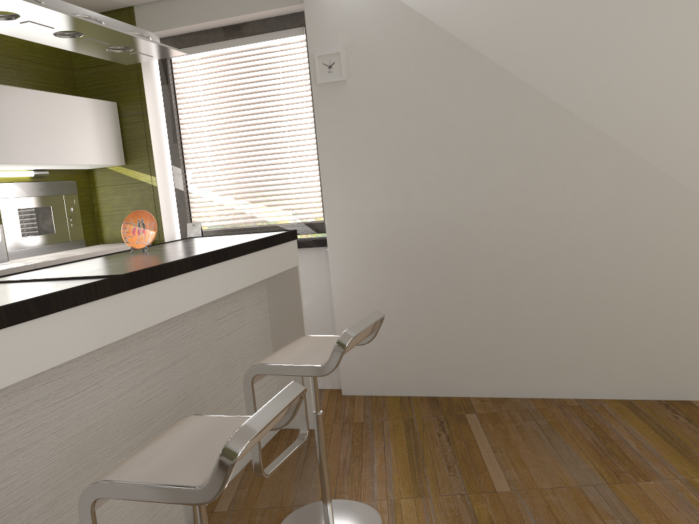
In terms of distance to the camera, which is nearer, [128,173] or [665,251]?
[665,251]

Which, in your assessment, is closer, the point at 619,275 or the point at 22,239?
the point at 619,275

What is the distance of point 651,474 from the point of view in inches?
102

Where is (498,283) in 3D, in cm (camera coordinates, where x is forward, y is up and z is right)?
(354, -13, 87)

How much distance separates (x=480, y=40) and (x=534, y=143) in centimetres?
65

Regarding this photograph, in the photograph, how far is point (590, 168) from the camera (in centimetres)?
330

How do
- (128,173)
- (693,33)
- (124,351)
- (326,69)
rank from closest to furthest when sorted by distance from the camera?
(124,351), (693,33), (326,69), (128,173)

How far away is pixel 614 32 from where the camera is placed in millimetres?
3168

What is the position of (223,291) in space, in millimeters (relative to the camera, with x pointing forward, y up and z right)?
(2515, -123, -523)

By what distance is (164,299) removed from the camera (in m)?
2.12

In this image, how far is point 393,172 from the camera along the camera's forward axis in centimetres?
362

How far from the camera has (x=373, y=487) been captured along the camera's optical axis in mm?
2707

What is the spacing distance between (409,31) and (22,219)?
263cm

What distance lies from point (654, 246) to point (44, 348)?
298 cm

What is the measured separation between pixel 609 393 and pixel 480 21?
2.21m

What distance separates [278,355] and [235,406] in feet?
2.79

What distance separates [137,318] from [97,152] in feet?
7.94

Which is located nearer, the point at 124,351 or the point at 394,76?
the point at 124,351

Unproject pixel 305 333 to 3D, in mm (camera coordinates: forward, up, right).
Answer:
(3357, -399, -244)

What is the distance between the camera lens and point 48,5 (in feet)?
6.72

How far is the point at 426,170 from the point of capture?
3560 millimetres

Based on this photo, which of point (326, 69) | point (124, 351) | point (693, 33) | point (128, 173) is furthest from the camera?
point (128, 173)

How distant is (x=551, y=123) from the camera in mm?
3324
